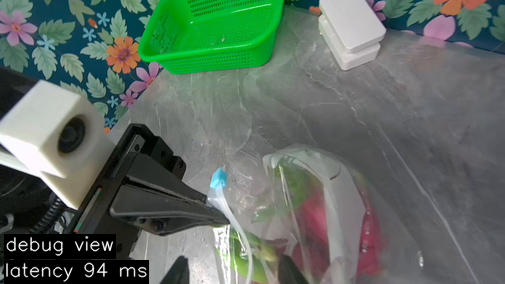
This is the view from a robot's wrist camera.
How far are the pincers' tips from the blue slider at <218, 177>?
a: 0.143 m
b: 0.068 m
b
